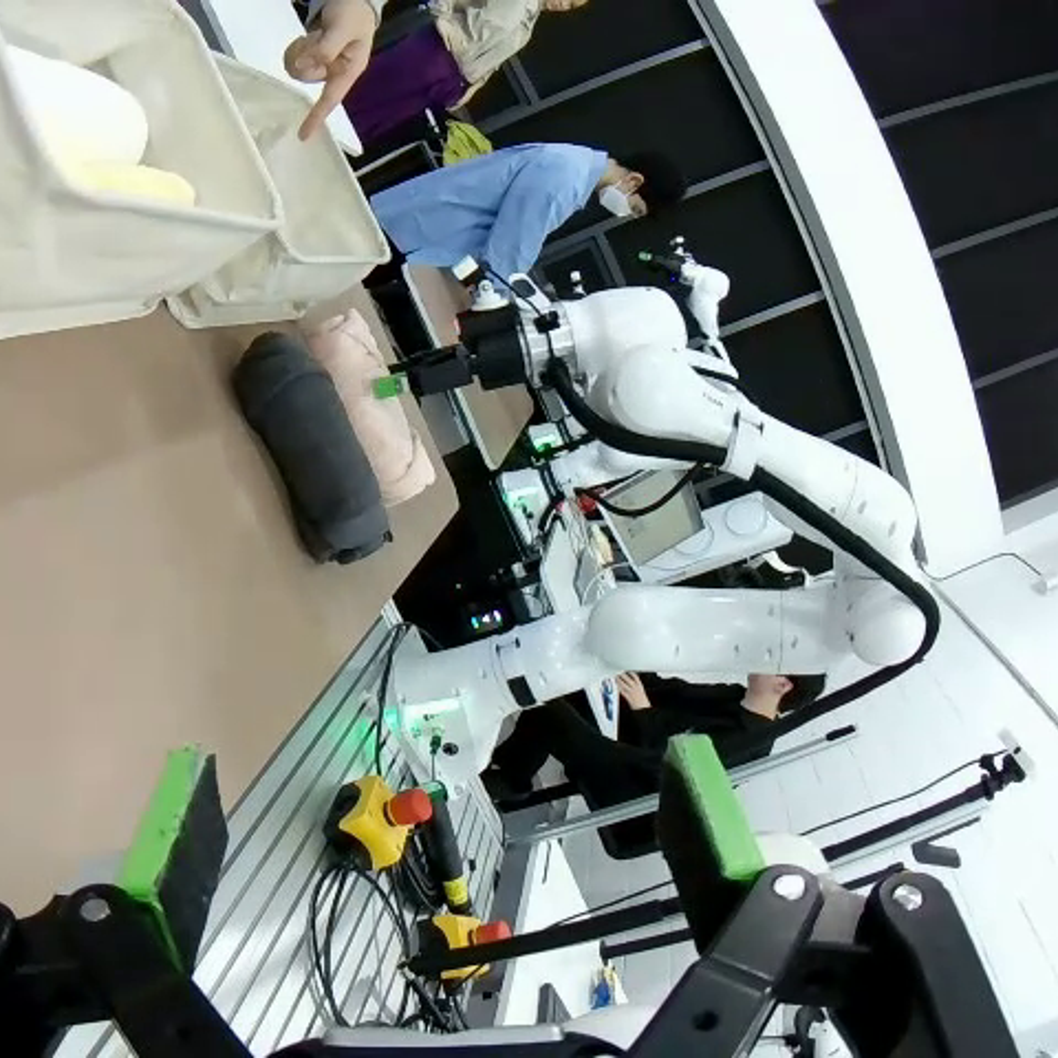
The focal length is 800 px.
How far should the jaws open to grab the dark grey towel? 7.2 centimeters
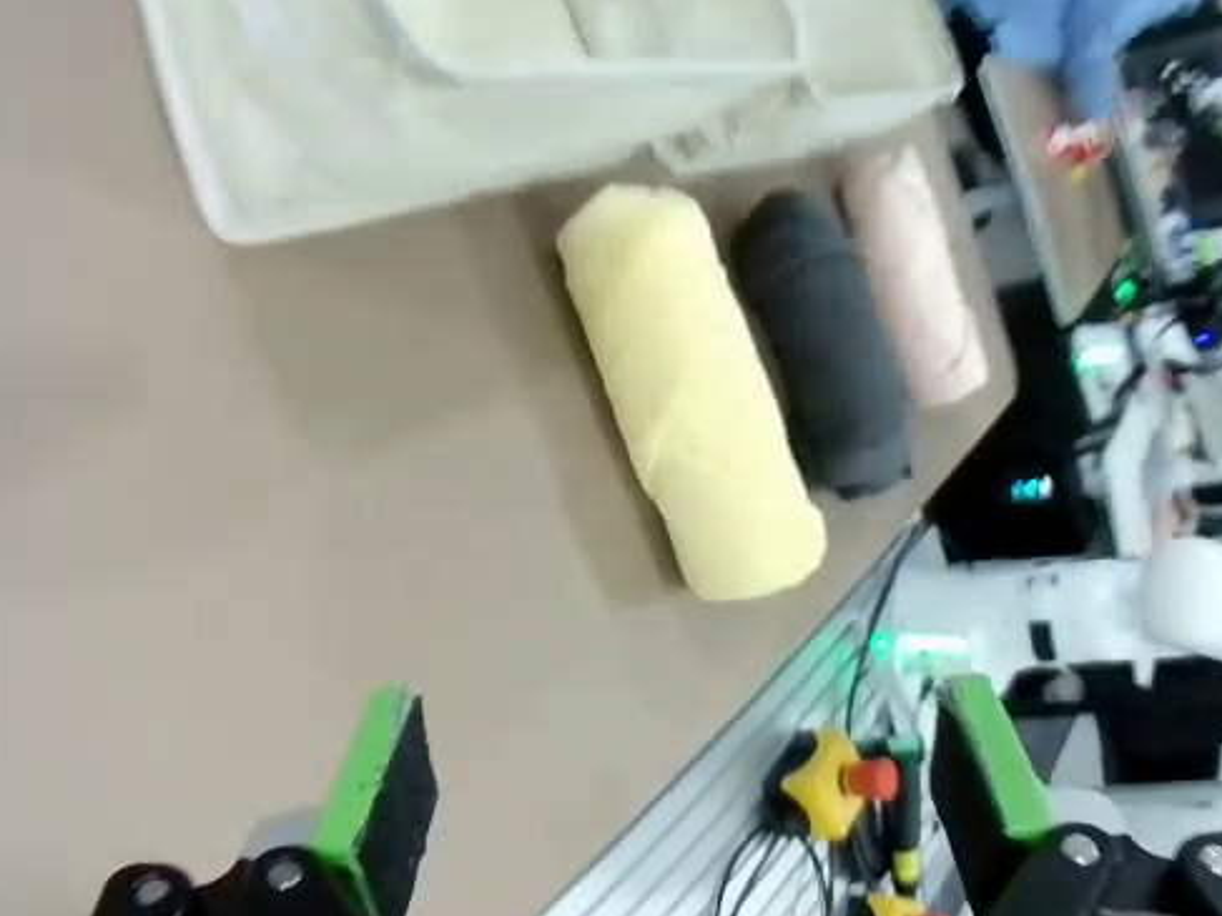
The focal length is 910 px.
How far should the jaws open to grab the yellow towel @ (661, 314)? 7.9 centimeters
